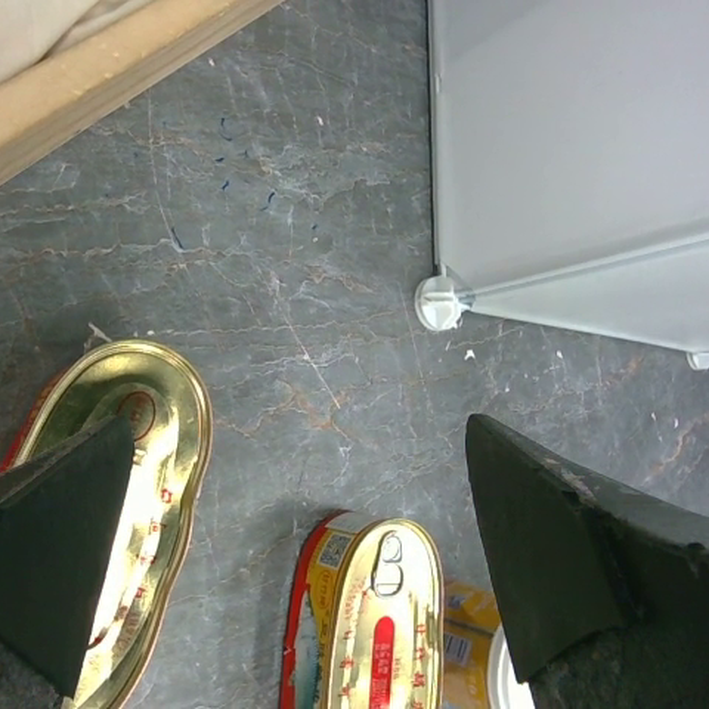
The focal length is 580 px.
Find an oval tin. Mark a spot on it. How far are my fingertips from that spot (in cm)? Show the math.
Where the fingertips would meet: at (295, 428), depth: about 14.9 cm
Oval tin: at (365, 606), depth: about 27.8 cm
Ahead = object depth - fingertip depth = 27.8 - 14.9 = 12.9 cm
Right of the fingertips: about 3.2 cm
Down from the fingertips: about 10.3 cm
Distance = sqrt(ahead^2 + right^2 + down^2) = sqrt(12.9^2 + 3.2^2 + 10.3^2) = 16.8 cm
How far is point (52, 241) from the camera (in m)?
0.25
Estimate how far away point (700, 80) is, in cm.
26.0
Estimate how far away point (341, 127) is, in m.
0.36
